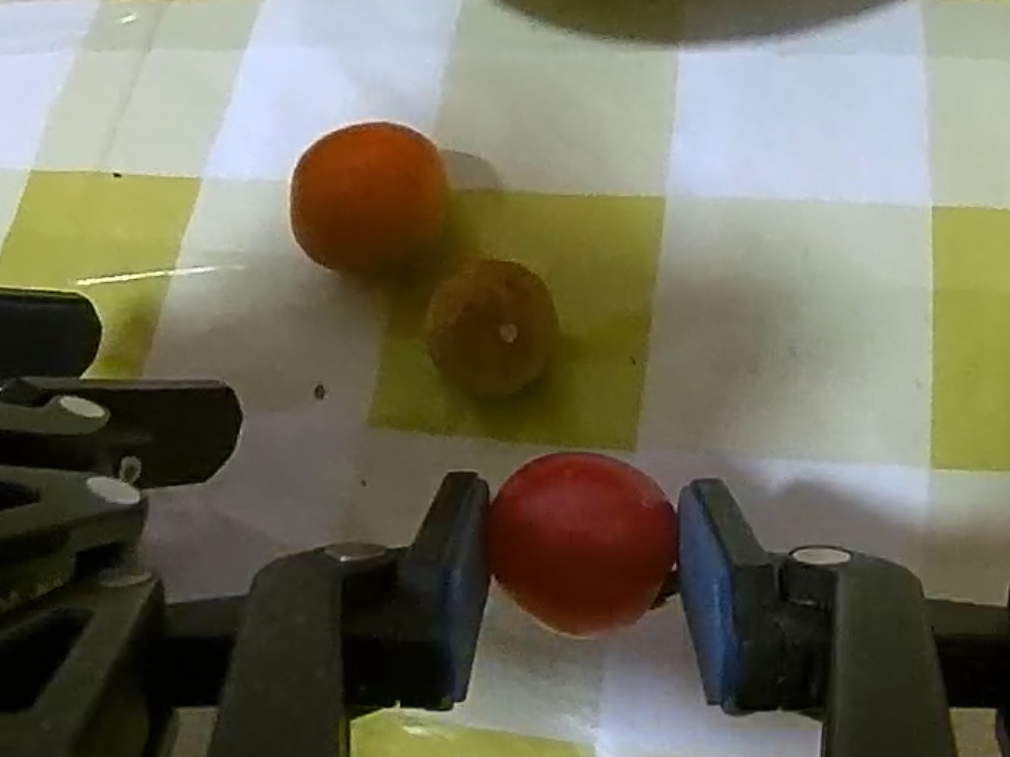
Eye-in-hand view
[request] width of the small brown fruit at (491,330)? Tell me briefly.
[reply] Approximately 2.5 cm.
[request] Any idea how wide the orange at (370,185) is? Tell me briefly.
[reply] About 3.4 cm across.
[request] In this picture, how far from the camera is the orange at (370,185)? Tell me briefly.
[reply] About 21.8 cm.
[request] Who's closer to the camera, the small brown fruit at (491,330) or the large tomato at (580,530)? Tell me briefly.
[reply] It looks like the large tomato is nearer.
